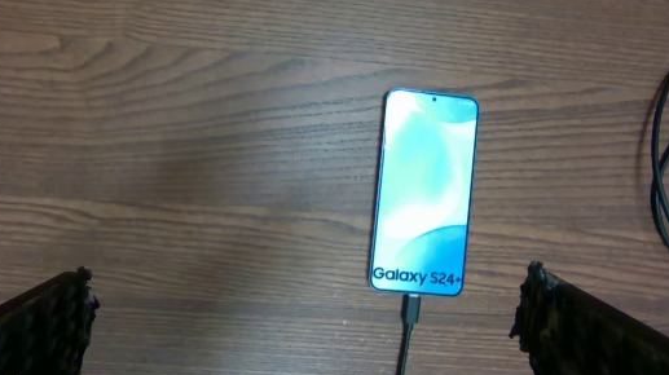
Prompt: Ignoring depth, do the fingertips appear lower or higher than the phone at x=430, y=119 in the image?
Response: lower

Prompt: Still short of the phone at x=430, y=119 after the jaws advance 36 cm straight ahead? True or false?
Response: false

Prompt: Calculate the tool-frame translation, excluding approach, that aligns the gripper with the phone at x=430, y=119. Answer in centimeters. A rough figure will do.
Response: 11 cm right and 5 cm down

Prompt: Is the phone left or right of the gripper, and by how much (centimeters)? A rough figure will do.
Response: 11 cm right

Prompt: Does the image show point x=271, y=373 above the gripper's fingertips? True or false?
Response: false

